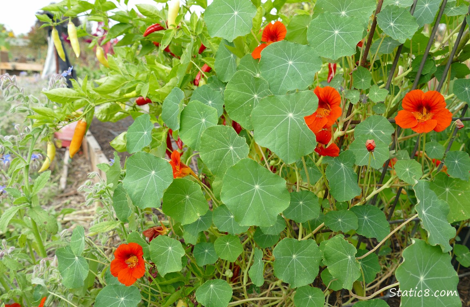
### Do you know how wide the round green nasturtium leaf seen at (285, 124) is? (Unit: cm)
7.1

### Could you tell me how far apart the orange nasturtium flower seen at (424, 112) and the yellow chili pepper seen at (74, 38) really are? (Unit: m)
0.673

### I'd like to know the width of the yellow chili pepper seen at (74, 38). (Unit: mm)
18

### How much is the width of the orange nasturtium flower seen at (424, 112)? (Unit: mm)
62

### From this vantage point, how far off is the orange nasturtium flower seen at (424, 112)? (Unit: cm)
46.4

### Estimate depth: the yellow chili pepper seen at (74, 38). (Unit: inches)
31.8

